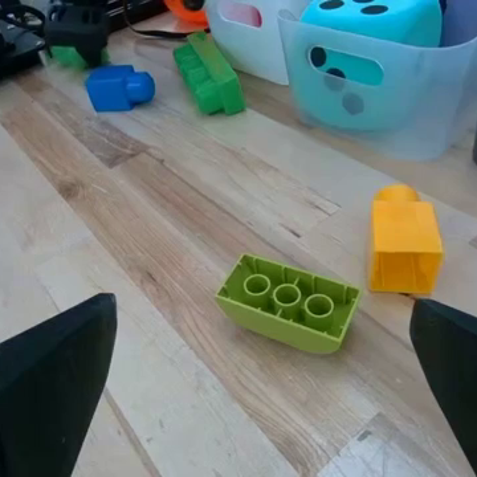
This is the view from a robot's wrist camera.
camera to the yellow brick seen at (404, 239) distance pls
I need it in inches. 8.2 in.
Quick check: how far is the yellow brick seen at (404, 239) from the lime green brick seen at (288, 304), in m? 0.066 m.
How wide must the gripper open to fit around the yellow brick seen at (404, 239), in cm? 3.3 cm.
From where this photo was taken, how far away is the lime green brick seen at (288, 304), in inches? 8.0 in.
